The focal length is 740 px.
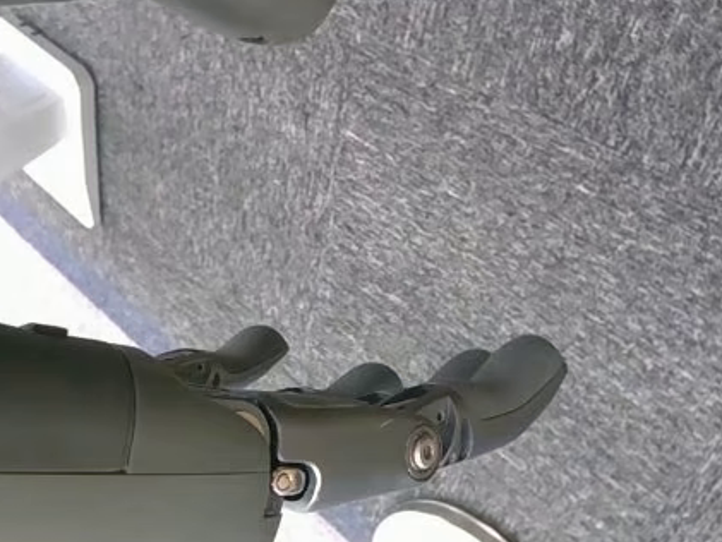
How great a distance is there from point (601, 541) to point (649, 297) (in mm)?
355

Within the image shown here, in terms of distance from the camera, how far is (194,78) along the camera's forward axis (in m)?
1.060

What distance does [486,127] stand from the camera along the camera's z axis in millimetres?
775

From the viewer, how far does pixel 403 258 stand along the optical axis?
0.931 meters

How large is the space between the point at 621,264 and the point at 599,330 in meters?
0.085

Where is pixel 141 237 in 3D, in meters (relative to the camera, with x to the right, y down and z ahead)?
(-0.404, -0.062, 1.353)

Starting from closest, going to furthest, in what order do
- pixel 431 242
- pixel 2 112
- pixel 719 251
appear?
1. pixel 719 251
2. pixel 431 242
3. pixel 2 112

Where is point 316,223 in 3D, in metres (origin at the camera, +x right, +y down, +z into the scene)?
(-0.061, -0.065, 1.017)

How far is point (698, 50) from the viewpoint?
0.610 meters

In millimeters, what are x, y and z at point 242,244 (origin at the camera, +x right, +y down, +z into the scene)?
(-185, -42, 1152)

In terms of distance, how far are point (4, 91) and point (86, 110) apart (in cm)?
14.1

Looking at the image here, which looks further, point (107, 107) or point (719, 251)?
point (107, 107)

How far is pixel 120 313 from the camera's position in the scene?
1.536 metres

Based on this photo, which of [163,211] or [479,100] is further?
[163,211]

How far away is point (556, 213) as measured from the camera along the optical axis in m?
0.762

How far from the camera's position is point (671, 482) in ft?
2.649

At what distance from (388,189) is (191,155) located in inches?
15.39

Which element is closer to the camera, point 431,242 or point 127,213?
point 431,242

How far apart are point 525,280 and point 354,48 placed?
328mm

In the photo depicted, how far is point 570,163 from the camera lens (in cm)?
72.9

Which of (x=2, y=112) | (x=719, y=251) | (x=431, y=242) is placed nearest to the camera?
(x=719, y=251)

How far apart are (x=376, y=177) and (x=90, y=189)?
691mm

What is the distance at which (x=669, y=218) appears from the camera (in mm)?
686
